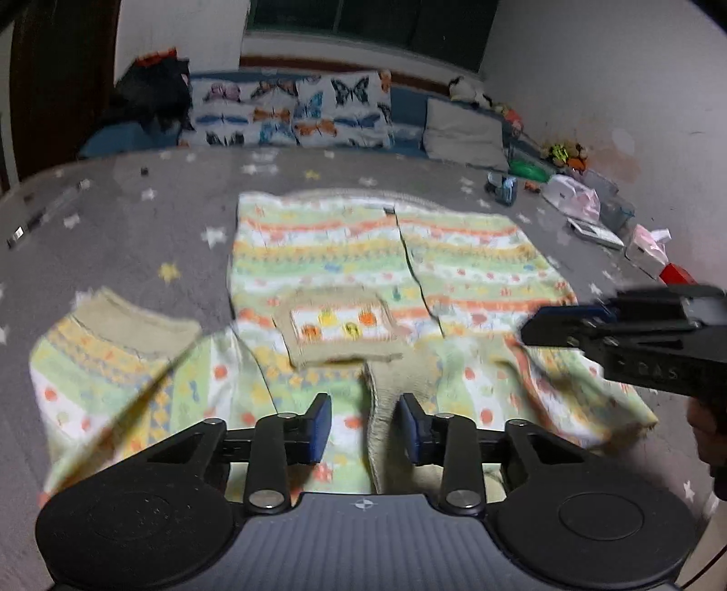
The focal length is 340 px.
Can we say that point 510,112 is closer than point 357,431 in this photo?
No

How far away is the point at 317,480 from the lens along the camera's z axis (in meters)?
0.135

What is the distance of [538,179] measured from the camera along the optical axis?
1711mm

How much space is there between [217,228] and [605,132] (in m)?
2.270

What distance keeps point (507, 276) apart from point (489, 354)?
5.40 inches

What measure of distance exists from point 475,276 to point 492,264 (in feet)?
0.127

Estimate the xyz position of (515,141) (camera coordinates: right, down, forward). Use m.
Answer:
(1.076, -1.281, 2.003)

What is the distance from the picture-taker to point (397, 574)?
0.134 ft

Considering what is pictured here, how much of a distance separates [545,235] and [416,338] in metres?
0.338

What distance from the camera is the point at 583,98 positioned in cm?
150.6

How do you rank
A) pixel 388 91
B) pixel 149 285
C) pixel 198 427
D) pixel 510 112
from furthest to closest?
pixel 510 112
pixel 388 91
pixel 149 285
pixel 198 427

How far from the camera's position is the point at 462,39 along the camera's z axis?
6.851 feet

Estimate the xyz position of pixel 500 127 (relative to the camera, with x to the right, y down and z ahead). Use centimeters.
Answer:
(92.7, -131.6, 191.2)

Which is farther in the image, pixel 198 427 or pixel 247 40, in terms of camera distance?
pixel 247 40

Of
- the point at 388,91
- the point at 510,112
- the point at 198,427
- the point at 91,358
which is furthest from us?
the point at 510,112

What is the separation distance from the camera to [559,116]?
174.1 centimetres

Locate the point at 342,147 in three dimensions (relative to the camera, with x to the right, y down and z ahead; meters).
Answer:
(-0.122, -0.897, 1.596)

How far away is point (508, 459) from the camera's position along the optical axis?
0.270 ft

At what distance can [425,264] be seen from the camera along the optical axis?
29.4 centimetres

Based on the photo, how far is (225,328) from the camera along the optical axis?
7.77 inches

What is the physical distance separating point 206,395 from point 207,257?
130 mm

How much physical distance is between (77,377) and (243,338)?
0.102 metres

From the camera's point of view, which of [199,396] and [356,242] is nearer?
[199,396]
